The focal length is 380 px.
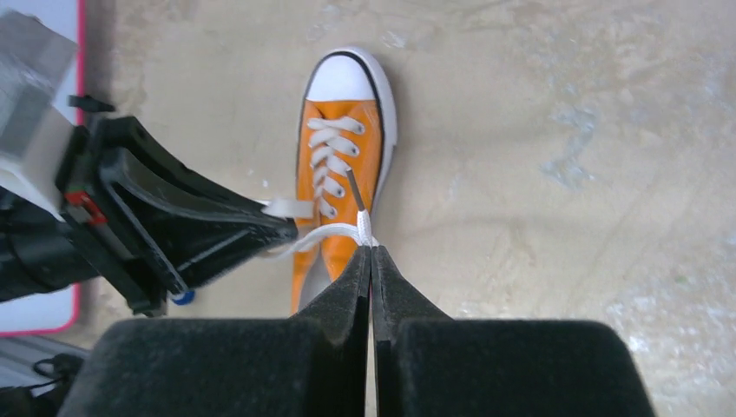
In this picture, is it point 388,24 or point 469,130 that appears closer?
point 469,130

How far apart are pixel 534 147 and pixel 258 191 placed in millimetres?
258

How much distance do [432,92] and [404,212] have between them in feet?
0.33

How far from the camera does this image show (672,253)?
0.25m

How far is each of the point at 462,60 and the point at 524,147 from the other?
0.09 metres

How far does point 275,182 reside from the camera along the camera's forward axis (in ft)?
1.22

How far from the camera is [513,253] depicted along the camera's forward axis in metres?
0.29

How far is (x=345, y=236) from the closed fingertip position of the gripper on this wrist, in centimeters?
14.1

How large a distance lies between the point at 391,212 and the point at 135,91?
347mm

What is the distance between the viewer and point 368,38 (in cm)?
32.7

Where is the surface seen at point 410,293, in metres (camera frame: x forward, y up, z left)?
(0.096, -0.020, -0.009)

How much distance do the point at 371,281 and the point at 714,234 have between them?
26.3 cm

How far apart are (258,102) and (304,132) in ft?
0.30

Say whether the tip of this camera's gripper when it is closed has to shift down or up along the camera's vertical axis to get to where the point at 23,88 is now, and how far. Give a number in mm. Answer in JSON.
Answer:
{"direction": "up", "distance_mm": 62}

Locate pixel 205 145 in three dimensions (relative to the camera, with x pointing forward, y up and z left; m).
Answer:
(0.403, 0.074, 0.182)

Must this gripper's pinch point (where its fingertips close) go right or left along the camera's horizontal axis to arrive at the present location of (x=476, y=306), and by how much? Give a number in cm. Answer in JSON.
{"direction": "right", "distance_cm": 8.4}

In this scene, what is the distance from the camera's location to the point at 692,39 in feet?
0.80

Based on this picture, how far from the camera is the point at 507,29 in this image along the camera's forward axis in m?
0.28

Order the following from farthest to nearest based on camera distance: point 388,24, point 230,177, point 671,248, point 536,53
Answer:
1. point 230,177
2. point 388,24
3. point 536,53
4. point 671,248

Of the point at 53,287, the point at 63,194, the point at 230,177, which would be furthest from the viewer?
the point at 230,177

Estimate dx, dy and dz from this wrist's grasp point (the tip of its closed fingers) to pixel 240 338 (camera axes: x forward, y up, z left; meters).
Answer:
(-0.116, 0.004, 0.010)

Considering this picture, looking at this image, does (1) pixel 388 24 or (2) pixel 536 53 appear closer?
(2) pixel 536 53

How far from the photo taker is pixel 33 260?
0.609 feet

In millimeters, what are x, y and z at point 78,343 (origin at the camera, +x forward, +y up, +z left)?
(510, -176, 406)

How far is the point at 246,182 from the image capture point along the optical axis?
0.39 m

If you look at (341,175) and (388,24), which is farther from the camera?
(388,24)

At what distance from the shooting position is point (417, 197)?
1.047 ft
